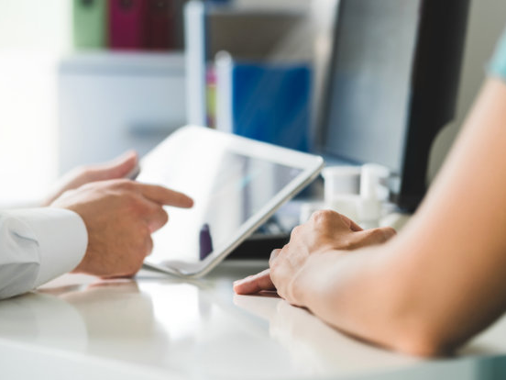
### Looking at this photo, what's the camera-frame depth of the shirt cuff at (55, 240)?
The distance between the lens and the shirt cuff at (55, 240) is 142 cm.

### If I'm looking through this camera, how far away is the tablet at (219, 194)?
From the viewpoint of this photo, the tablet at (219, 194) is 157 cm away.

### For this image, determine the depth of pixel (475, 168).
The distance from the camera to pixel (475, 168) is 103 cm.

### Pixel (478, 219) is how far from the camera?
The range from the camera to pixel (478, 219) is 104 cm.

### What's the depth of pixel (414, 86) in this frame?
Looking through the camera, pixel (414, 86) is about 171 cm away.

